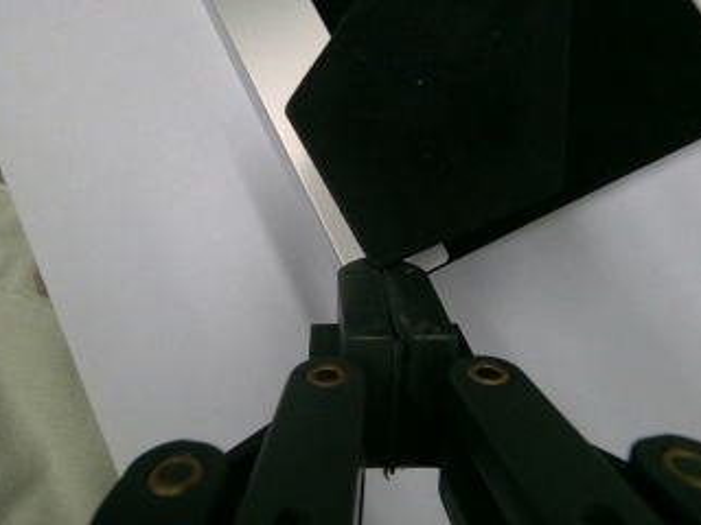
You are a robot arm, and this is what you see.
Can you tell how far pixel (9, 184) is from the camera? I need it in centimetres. 15.5
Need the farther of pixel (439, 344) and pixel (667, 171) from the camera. pixel (667, 171)
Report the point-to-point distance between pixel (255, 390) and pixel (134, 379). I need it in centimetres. 3.8
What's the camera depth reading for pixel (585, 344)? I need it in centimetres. 13.7
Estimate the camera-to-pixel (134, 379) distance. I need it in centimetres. 14.4
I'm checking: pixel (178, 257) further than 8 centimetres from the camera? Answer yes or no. yes
